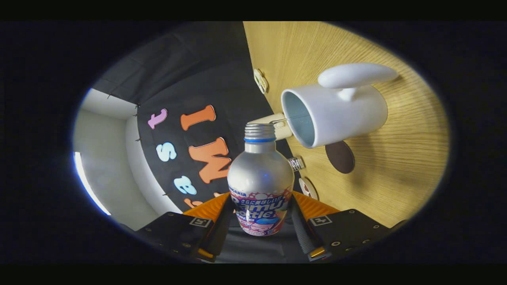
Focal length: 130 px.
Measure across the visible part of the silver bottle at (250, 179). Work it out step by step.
Physical size ≈ 5.9 cm
Endpoints: (227, 179), (293, 179)
Size in the image = 293 - 227 = 66 px
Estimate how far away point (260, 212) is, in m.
0.106
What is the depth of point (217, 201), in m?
0.114
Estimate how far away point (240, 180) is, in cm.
10.2
